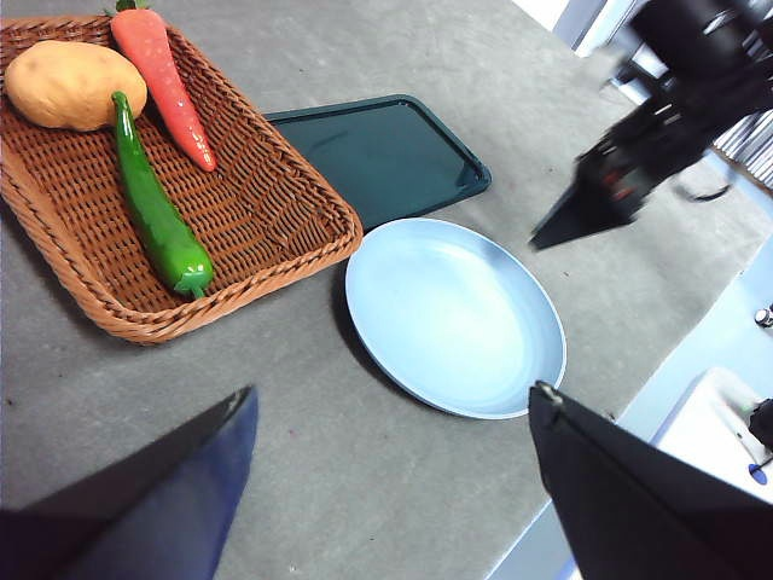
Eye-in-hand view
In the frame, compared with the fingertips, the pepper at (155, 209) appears higher.
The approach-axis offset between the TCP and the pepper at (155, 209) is 25.9 cm.
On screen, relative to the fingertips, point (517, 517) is lower.
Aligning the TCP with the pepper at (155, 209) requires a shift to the left.
